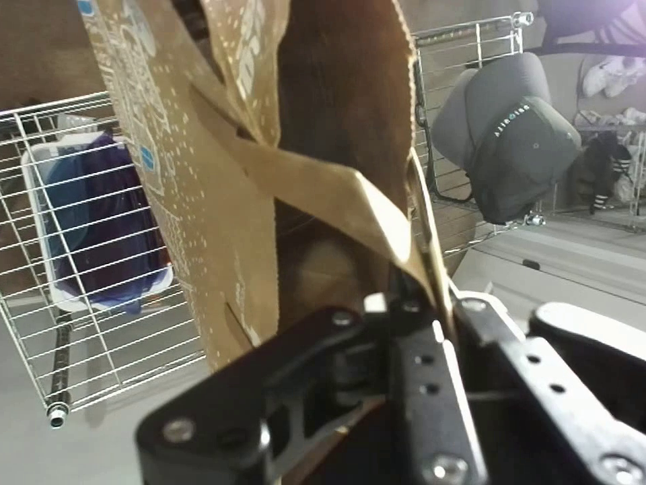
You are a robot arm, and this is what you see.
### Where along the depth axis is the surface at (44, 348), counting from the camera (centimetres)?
116.8 cm.

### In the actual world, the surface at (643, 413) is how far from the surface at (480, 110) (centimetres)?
77.7 cm.

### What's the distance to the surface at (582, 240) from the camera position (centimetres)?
202.9 cm.

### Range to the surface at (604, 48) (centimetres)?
160.5 cm.

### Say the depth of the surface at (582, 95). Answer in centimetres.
239.6 cm.

